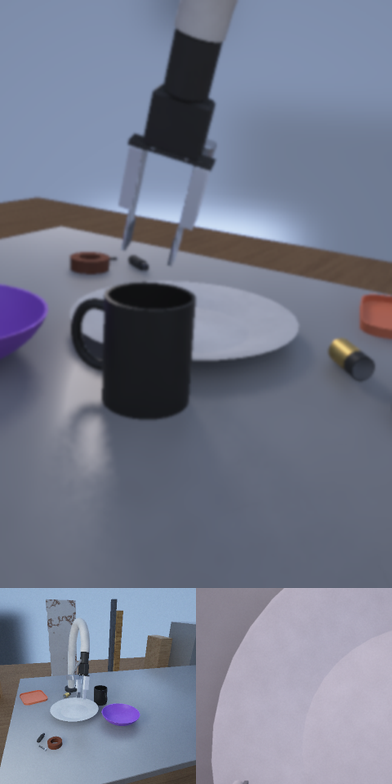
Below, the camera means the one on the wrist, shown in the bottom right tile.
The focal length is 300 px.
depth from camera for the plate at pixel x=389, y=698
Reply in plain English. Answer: Seen from the camera, the plate at pixel x=389, y=698 lies at a depth of 0.177 m.
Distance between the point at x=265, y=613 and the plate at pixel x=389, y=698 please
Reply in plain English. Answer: Straight-line distance, the point at x=265, y=613 to the plate at pixel x=389, y=698: 0.092 m.
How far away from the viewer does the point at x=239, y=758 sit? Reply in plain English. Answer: The z-distance from the camera to the point at x=239, y=758 is 0.190 m.
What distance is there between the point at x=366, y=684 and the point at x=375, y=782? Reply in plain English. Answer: As the crow flies, the point at x=366, y=684 to the point at x=375, y=782 is 0.059 m.
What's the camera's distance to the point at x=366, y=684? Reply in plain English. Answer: In this image, the depth of the point at x=366, y=684 is roughly 0.182 m.
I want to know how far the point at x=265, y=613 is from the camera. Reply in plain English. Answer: The camera sees the point at x=265, y=613 at a depth of 0.191 m.
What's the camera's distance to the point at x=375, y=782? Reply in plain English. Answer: The camera sees the point at x=375, y=782 at a depth of 0.174 m.
